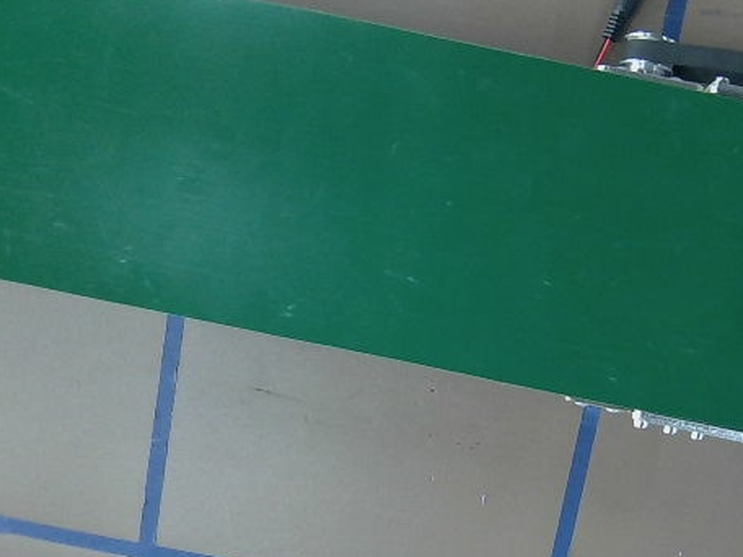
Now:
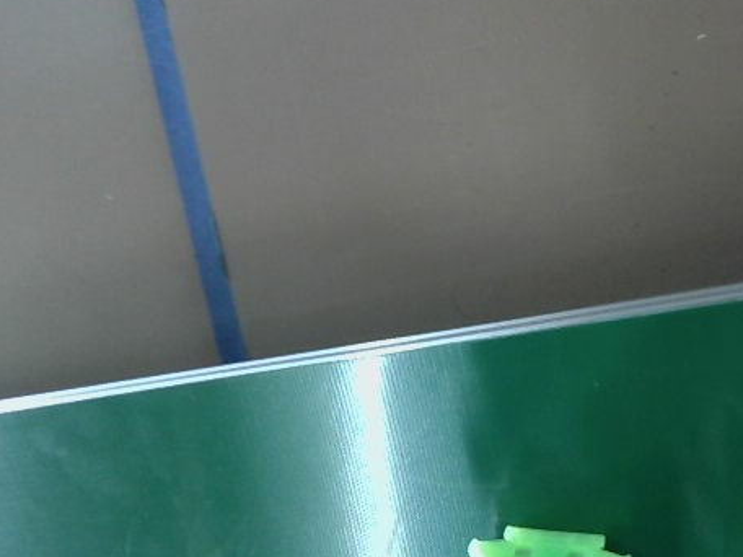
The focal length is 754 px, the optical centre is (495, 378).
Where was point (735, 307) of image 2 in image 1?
[504, 56]
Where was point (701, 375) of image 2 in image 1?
[478, 85]
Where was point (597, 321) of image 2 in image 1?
[438, 40]
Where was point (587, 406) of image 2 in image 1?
[419, 82]
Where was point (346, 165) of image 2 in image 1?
out of view
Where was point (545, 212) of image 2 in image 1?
[430, 16]
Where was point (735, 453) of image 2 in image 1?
[481, 130]
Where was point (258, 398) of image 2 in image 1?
[245, 16]
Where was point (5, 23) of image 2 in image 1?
out of view
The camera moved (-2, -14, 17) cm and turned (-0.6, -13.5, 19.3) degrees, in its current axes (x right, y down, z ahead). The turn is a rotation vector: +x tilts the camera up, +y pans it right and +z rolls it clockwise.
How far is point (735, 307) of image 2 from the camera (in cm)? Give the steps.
Same point in image 1: (504, 56)
Lens distortion: small
Without the rotation = (504, 56) rotated by (0.6, 13.5, -19.3) degrees = (570, 28)
Disparity in y = 28 − 307 = -279 px
Pixels from centre = 28 − 378 = -350 px
Depth = (focal length × move down − pixels from centre × move ahead) / disparity = (754 × (-14) − (-350) × 17) / (-279) = (-10556 − (-5950)) / (-279) = -4606 / (-279) = 16.5 cm
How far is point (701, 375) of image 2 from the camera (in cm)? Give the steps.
Same point in image 1: (478, 85)
Lens distortion: small
Without the rotation = (478, 85) rotated by (0.6, 13.5, -19.3) degrees = (555, 66)
Disparity in y = 66 − 375 = -309 px
Pixels from centre = 66 − 378 = -312 px
Depth = (focal length × move down − pixels from centre × move ahead) / disparity = (754 × (-14) − (-312) × 17) / (-309) = (-10556 − (-5304)) / (-309) = -5252 / (-309) = 17.0 cm
